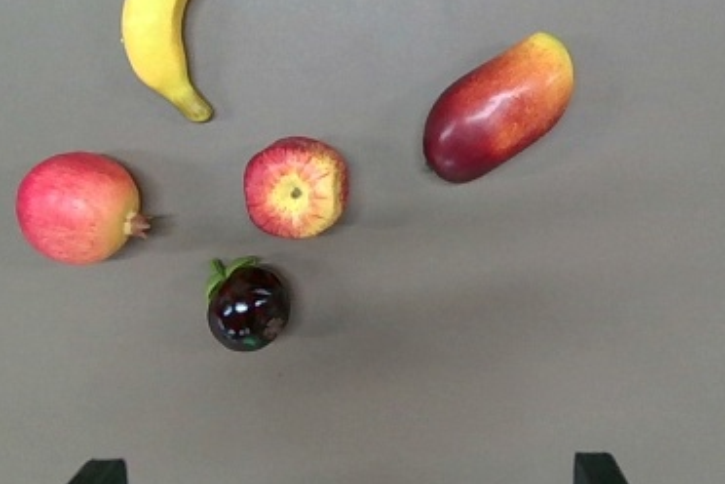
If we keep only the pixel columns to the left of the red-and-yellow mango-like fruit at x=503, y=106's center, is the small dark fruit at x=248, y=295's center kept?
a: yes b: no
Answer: a: yes
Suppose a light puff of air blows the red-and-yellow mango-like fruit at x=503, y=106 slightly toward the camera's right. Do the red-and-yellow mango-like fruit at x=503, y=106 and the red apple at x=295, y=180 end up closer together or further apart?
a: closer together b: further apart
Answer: b: further apart
